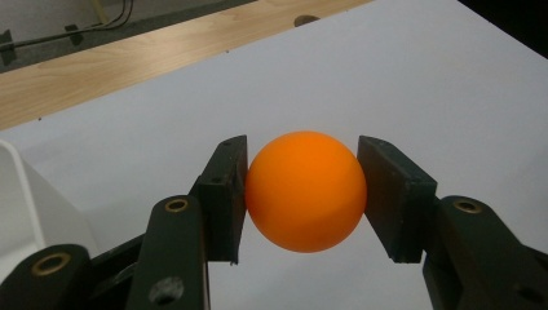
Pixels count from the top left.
distance from camera to the surface at (40, 240): 4.8 inches
the orange ball near (306, 191) depth (from camera): 3.4 inches
camera range to the surface at (129, 200): 9.3 inches
depth to the surface at (266, 213): 3.5 inches
depth reading for the surface at (182, 163): 10.2 inches
measured depth of the surface at (380, 182): 3.4 inches
